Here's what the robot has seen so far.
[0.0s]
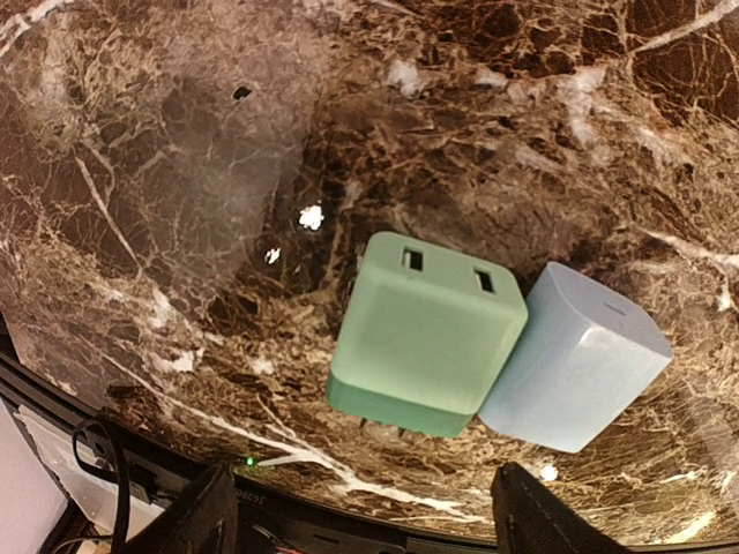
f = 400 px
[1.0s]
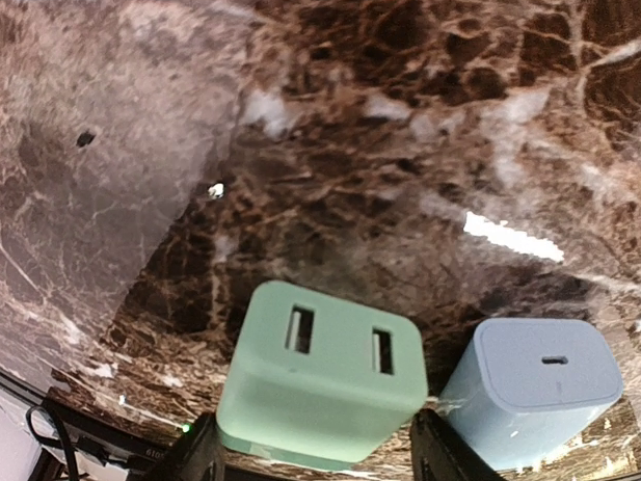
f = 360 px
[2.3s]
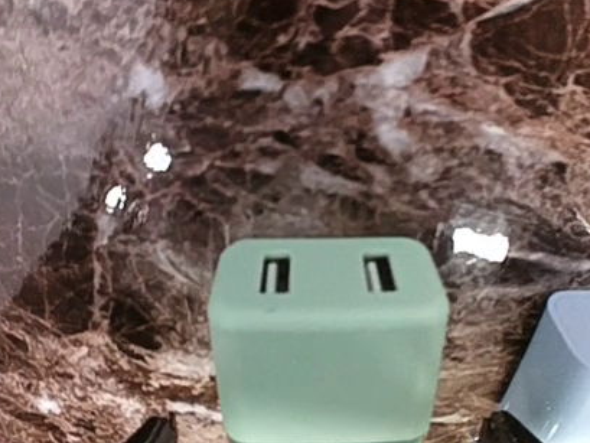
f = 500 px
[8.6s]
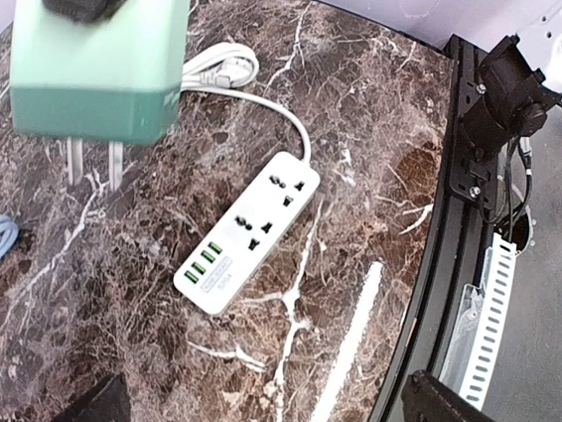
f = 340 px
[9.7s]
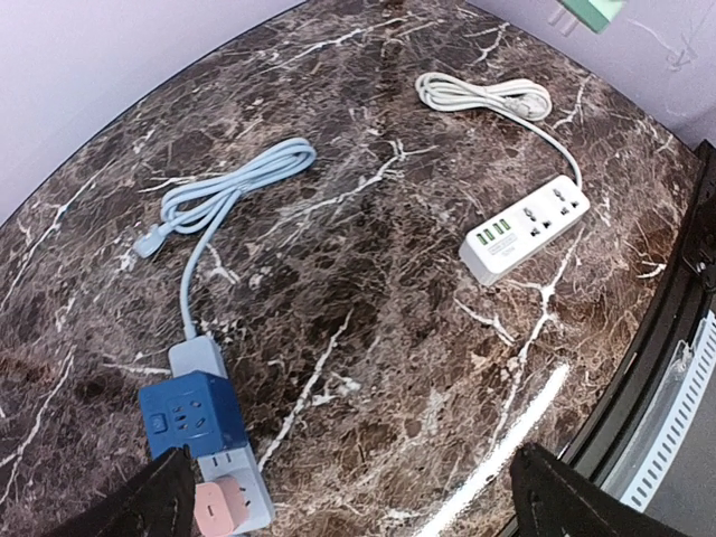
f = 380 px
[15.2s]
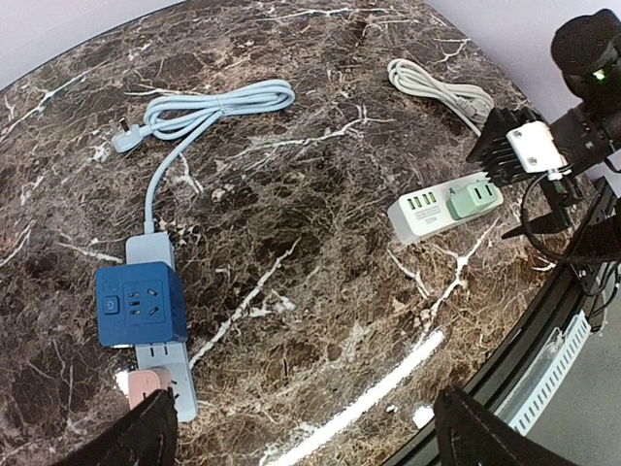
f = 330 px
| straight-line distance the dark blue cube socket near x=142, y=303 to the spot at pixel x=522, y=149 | 0.315m |
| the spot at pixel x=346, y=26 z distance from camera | 0.487m |
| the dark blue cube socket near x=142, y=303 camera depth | 0.216m |
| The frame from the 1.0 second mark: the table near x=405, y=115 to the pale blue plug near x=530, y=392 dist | 0.064m |
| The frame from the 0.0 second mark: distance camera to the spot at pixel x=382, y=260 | 0.086m |
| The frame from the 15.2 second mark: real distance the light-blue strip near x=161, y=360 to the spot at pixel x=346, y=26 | 0.551m |
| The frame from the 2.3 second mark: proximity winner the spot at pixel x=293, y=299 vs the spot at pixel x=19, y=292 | the spot at pixel x=293, y=299 |
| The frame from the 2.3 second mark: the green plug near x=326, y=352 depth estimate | 0.078m |
